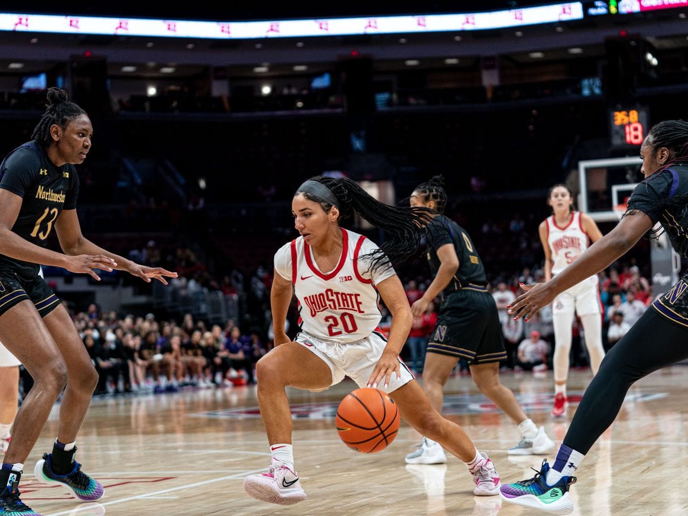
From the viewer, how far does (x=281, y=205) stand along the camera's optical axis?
35137mm

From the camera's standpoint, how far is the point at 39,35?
31.5 metres

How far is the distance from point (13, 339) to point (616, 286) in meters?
17.8

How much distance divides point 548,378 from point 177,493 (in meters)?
12.3

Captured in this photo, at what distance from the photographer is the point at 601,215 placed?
809 inches

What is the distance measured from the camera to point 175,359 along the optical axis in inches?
730

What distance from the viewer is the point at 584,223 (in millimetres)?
9811

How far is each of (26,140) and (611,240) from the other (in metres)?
31.6

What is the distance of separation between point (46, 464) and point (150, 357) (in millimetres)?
12883

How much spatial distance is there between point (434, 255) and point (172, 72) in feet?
107

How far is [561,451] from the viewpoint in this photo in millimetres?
4274

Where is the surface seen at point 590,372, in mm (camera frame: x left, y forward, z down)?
(-4923, 18199, 2282)

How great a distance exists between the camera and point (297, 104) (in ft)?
116

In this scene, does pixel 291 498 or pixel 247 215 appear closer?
pixel 291 498

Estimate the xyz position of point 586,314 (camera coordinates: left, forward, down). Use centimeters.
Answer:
(-265, 998, 62)

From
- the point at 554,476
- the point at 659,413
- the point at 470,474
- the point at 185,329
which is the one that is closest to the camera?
the point at 554,476

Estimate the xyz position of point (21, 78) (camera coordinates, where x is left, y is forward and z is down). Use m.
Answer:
(12.84, 36.05, -7.16)

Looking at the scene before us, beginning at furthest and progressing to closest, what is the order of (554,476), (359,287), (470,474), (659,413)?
1. (659,413)
2. (470,474)
3. (359,287)
4. (554,476)

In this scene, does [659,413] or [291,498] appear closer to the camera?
[291,498]

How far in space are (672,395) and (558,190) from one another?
369cm

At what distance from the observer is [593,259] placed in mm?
3994

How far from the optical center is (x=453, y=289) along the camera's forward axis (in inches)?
285

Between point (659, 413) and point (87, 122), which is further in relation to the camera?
point (659, 413)
